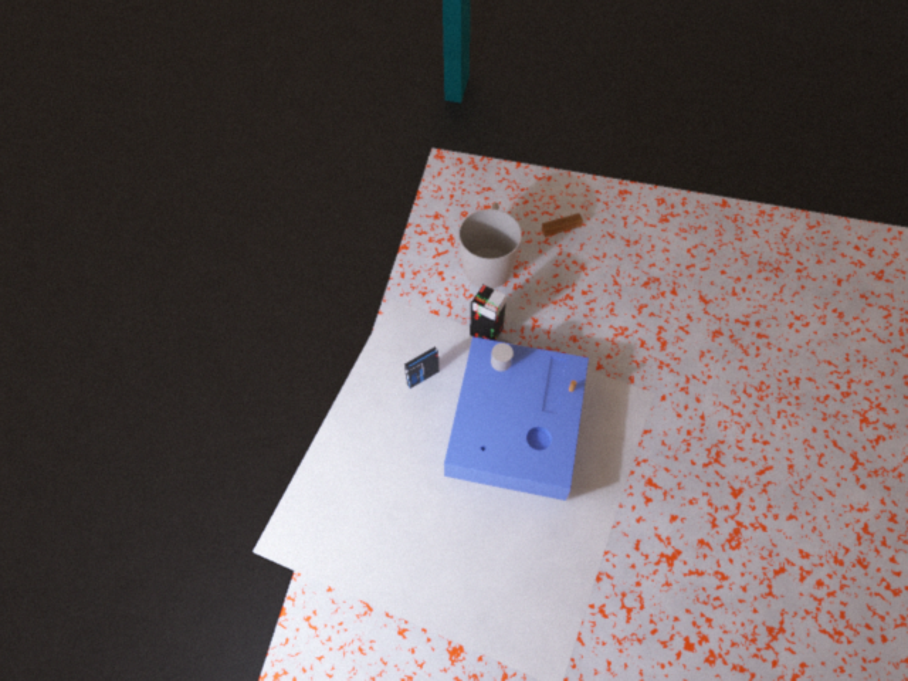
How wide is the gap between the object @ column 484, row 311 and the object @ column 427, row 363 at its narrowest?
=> 2.8in
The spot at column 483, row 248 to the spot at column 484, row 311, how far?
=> 7.2in
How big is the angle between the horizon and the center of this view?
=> 61 degrees
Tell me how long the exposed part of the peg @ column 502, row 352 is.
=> 1.1in
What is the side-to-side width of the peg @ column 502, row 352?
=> 1.1in
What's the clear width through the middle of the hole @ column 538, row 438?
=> 1.3in
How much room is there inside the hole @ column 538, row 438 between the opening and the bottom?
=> 0.5in
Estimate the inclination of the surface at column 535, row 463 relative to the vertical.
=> 90 degrees
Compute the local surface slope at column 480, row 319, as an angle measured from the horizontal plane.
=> 90 degrees
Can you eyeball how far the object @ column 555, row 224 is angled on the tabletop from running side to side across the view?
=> 19 degrees
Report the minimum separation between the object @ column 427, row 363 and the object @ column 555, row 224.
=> 11.3in
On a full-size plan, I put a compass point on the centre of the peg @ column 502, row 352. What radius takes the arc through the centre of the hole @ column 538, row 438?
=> 4.7in
